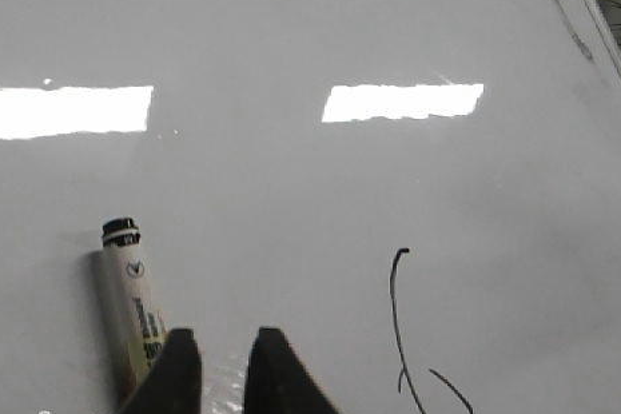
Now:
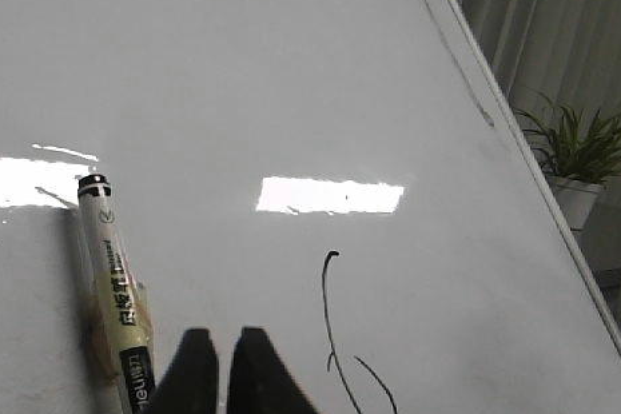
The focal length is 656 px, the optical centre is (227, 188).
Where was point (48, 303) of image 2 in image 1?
[79, 368]
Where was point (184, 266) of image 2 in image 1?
[229, 299]
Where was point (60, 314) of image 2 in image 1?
[93, 378]
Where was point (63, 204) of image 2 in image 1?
[89, 248]
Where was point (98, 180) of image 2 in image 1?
[123, 226]
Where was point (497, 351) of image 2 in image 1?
[593, 336]
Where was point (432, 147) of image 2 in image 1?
[516, 97]
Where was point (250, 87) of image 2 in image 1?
[298, 64]
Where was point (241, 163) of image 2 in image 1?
[289, 162]
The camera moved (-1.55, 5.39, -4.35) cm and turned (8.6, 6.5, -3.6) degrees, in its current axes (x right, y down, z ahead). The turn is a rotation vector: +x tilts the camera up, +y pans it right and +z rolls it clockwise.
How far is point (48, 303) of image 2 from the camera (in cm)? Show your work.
Same point in image 1: (79, 368)
Lens distortion: small
Without the rotation = (79, 368) rotated by (-8.6, -6.5, 3.6) degrees = (-28, 475)
Shift in y = 475 − 303 = 172 px
Pixels from centre = 475 − 188 = 287 px
Depth = (focal length × move down − pixels from centre × move ahead) ÷ shift = (656 × 5.39 − 287 × (-4.35)) ÷ 172 = (3535.84 − (-1248.45)) ÷ 172 = 4784.29 ÷ 172 = 27.8 cm
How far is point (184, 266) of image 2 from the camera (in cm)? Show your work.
Same point in image 1: (229, 299)
Lens distortion: small
Without the rotation = (229, 299) rotated by (-8.6, -6.5, 3.6) degrees = (142, 402)
Shift in y = 402 − 266 = 136 px
Pixels from centre = 402 − 188 = 214 px
Depth = (focal length × move down − pixels from centre × move ahead) ÷ shift = (656 × 5.39 − 214 × (-4.35)) ÷ 136 = (3535.84 − (-930.9)) ÷ 136 = 4466.74 ÷ 136 = 32.8 cm
